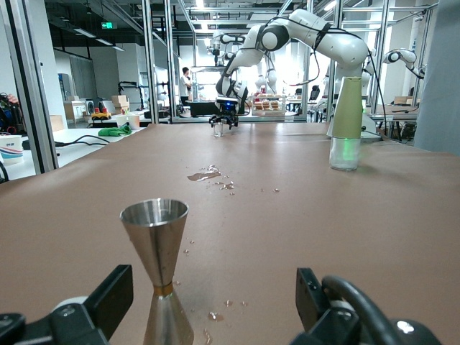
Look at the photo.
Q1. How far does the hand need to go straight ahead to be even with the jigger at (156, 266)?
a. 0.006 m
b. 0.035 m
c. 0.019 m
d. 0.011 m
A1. b

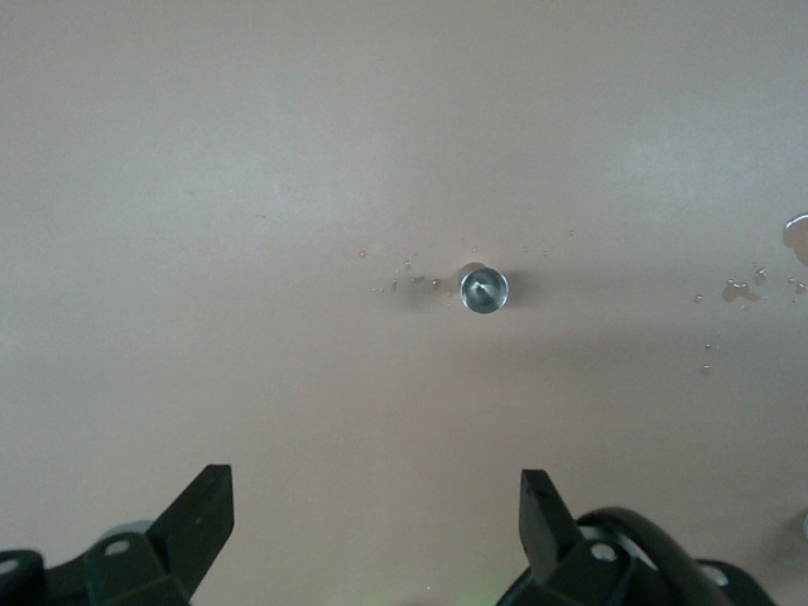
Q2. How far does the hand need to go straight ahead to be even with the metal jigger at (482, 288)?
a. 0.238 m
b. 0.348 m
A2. b

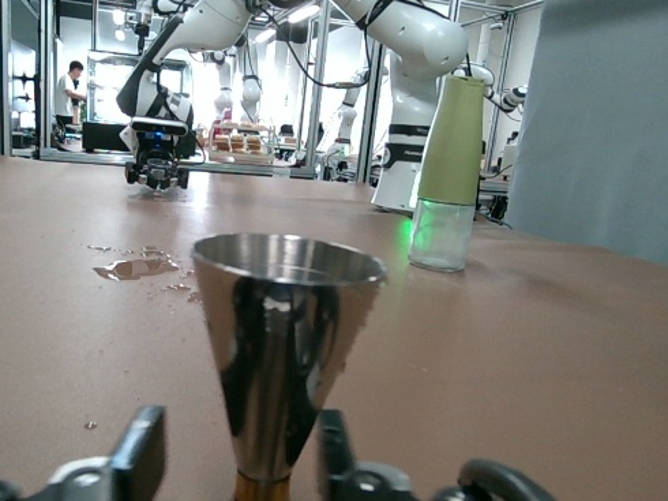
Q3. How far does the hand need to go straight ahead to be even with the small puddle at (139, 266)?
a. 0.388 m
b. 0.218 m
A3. a

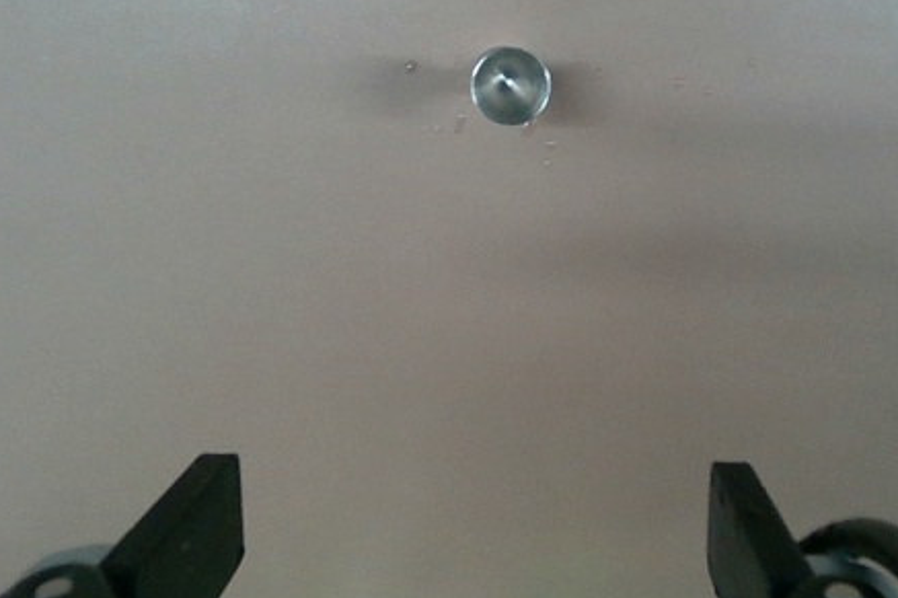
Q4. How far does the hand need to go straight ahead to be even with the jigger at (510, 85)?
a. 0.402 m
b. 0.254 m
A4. a

